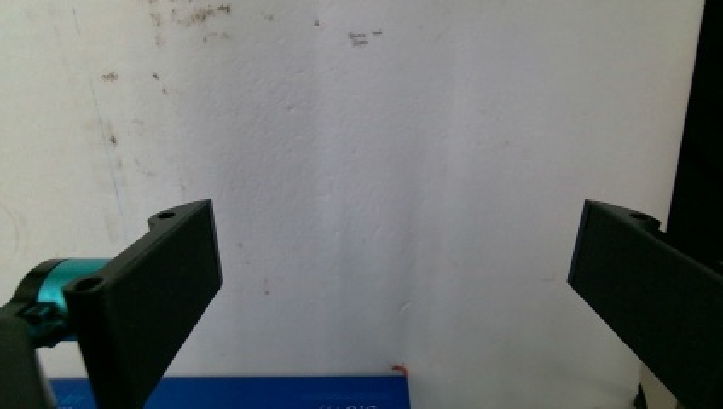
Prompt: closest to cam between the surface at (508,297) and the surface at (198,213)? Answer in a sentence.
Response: That's the surface at (198,213).

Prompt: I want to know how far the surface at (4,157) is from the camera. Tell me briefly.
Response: 7.7 in from the camera.

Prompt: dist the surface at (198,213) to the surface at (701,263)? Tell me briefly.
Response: Around 4.0 in.

